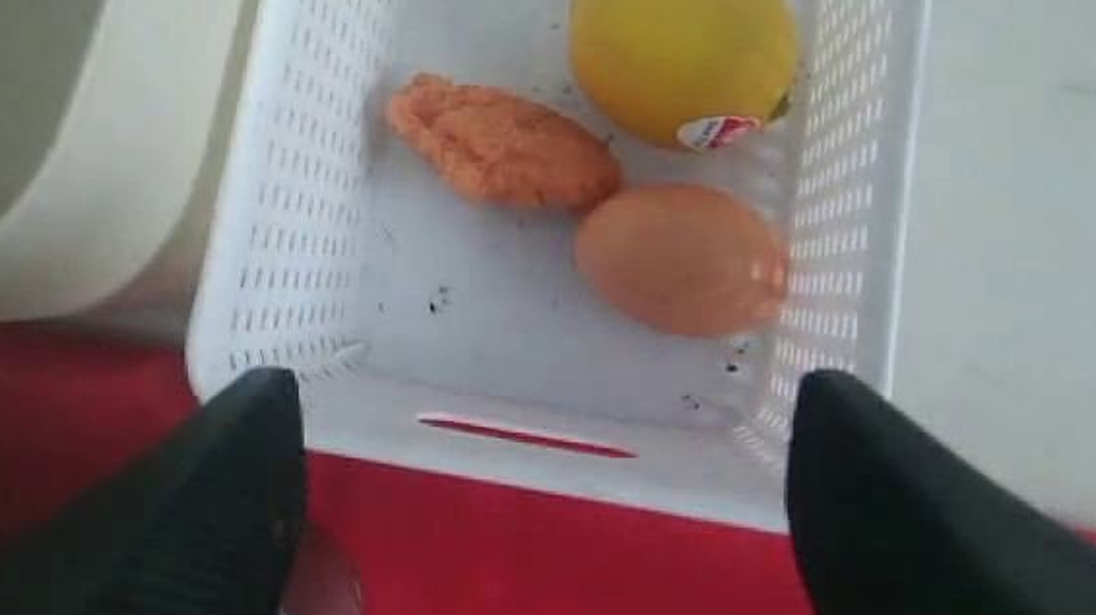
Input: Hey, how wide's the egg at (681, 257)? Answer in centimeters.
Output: Looks like 4.0 centimeters.
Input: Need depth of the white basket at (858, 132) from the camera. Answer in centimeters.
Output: 22.8 centimeters.
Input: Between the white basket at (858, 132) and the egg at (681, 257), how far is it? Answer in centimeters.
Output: Around 5.6 centimeters.
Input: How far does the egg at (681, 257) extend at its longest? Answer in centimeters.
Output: I make the egg at (681, 257) about 5.7 centimeters.
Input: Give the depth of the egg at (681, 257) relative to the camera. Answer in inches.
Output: I'd say 10.0 inches.
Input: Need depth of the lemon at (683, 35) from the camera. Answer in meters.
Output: 0.246 meters or so.
